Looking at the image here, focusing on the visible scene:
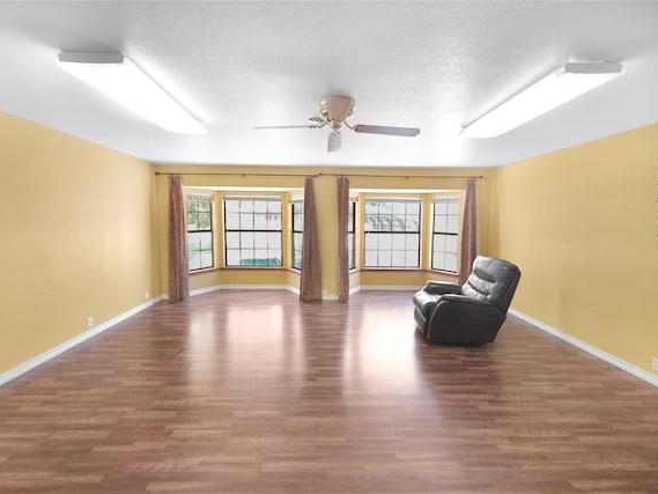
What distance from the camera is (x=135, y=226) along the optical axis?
4.96 metres

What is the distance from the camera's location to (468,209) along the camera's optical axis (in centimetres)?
568

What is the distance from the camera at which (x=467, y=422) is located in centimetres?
237

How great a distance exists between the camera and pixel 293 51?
5.74 feet

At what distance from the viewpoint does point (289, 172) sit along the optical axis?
5.72 m

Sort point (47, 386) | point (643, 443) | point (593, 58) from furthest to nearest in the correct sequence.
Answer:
point (47, 386), point (643, 443), point (593, 58)

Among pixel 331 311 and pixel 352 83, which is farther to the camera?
pixel 331 311

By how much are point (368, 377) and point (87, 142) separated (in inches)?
173

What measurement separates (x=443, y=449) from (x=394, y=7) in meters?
2.63

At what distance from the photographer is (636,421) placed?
2.43 meters

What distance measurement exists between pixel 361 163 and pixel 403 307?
2.67m

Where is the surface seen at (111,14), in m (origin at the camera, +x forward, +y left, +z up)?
(1.46, 1.06, 1.13)

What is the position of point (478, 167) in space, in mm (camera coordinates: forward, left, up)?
(5644, -2722, 1461)

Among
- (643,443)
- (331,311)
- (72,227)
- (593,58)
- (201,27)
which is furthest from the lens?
(331,311)

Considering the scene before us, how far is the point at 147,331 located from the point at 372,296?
159 inches

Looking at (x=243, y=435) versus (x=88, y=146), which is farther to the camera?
(x=88, y=146)

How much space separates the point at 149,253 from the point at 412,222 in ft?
17.9

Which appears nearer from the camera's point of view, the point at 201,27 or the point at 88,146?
the point at 201,27

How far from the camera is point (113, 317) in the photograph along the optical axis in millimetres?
4349

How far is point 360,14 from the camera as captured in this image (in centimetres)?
147

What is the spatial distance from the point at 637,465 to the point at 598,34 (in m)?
2.60

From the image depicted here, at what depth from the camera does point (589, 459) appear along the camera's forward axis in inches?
80.0

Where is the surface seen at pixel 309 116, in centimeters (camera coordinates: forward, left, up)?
(276, 18, 119)
